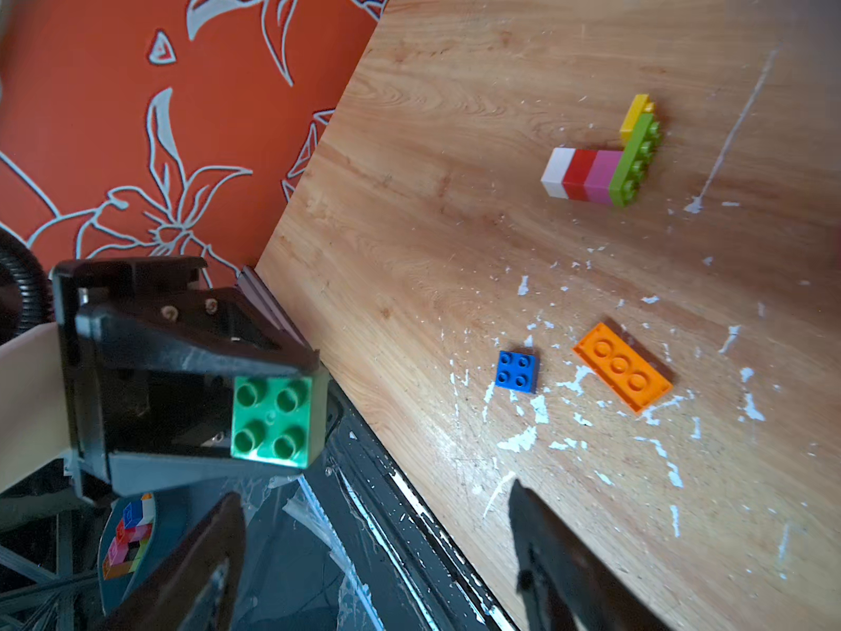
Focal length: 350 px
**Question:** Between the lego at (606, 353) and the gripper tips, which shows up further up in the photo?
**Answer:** The lego at (606, 353) is further up in the photo.

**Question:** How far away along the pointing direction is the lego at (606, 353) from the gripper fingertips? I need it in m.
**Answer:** 0.183 metres.

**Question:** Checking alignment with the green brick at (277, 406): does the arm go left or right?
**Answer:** I'm going with left.

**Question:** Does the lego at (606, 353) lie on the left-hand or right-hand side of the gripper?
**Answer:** My answer: right.

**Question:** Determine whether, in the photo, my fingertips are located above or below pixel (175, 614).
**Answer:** In the photo, the fingertips are above pixel (175, 614).

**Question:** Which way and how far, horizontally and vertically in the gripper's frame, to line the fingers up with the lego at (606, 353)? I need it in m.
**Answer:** It's 0.187 metres right and 0.074 metres down in the gripper's frame.

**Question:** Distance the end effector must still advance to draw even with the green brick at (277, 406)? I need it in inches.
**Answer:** Looks like 1.3 inches.

